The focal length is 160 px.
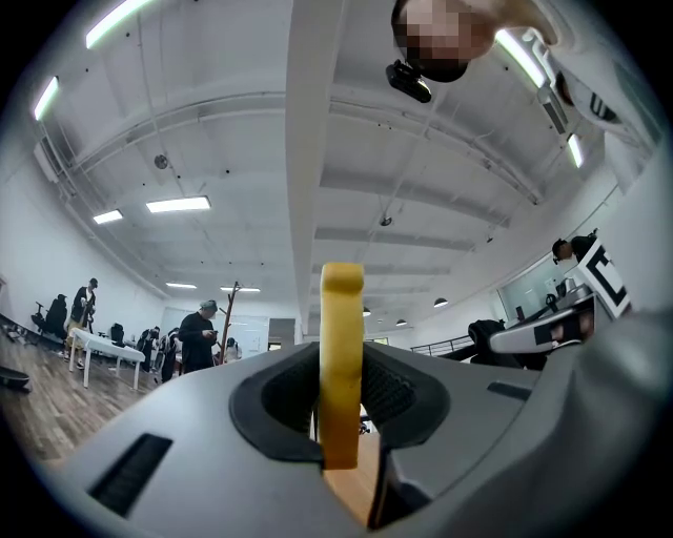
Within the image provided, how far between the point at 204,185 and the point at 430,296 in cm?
896.7

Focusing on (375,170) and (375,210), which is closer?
(375,170)

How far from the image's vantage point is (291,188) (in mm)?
1045

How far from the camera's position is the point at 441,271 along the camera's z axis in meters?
5.948

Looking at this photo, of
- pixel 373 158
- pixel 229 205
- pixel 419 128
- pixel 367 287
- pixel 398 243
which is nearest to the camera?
pixel 419 128

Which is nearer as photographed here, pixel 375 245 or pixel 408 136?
pixel 408 136

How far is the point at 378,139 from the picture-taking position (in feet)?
6.499

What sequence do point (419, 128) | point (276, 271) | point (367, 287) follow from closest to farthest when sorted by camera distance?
1. point (419, 128)
2. point (276, 271)
3. point (367, 287)

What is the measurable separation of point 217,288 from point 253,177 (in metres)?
4.948

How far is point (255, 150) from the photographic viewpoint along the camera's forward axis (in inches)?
78.75

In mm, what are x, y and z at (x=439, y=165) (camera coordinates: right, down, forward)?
(1885, -1856, 2303)

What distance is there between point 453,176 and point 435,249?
8.983ft

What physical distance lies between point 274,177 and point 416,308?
8137 millimetres

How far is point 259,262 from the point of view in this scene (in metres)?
4.636

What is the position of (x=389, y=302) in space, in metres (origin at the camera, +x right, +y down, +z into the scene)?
(2.713, 1.767, 7.647)

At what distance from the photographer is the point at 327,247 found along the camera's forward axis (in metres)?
4.305

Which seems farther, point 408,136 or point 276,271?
point 276,271

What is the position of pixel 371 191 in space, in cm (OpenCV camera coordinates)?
(65.8, -137.4, 269.6)

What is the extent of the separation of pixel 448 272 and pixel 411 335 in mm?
3687

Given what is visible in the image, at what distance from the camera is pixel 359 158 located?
2274 mm

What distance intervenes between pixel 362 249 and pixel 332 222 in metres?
1.320

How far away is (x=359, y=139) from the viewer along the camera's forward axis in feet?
6.535

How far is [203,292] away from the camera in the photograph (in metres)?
5.074
